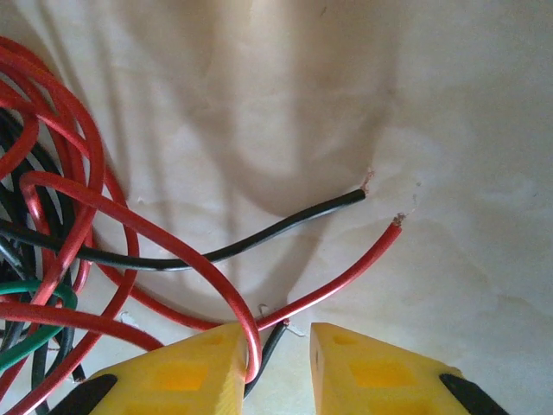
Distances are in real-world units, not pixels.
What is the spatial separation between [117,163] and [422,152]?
0.284 feet

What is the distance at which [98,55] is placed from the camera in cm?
9.4

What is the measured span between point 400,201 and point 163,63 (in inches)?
2.90

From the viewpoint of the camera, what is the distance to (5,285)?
4.10 inches

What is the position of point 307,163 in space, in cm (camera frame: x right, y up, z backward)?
(0.8, 1.3, -9.2)

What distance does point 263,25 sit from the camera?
8.4cm

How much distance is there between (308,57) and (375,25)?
0.017 meters

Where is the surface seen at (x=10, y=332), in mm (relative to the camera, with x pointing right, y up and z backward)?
(-91, -41, -115)

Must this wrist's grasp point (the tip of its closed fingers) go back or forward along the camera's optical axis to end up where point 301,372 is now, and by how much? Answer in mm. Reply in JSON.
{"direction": "forward", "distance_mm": 19}

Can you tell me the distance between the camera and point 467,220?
89 millimetres

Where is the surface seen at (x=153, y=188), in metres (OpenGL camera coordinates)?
(-0.037, 0.007, -0.103)

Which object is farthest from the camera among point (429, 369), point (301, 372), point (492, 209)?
point (301, 372)

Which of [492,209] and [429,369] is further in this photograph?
[492,209]

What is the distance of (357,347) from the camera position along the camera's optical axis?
74 mm

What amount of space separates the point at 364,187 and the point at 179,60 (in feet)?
0.197

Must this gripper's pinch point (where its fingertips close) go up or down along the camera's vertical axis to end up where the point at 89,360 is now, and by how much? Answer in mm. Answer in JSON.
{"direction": "down", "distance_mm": 22}

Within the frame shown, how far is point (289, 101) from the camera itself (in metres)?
0.088

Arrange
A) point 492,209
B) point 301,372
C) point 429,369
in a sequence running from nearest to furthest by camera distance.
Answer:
1. point 429,369
2. point 492,209
3. point 301,372

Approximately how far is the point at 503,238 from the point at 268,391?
8.8 centimetres

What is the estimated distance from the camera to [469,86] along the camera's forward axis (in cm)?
8.0

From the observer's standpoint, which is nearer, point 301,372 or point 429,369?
point 429,369

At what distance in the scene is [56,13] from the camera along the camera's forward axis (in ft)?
0.304

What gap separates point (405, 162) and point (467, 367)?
6.6 cm

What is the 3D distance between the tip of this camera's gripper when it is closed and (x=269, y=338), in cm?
1.8

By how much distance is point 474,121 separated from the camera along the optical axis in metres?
0.082

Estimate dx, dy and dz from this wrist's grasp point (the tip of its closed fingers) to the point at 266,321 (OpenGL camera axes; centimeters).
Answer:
(-0.4, 0.1, -1.4)

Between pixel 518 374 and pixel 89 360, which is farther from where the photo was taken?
pixel 89 360
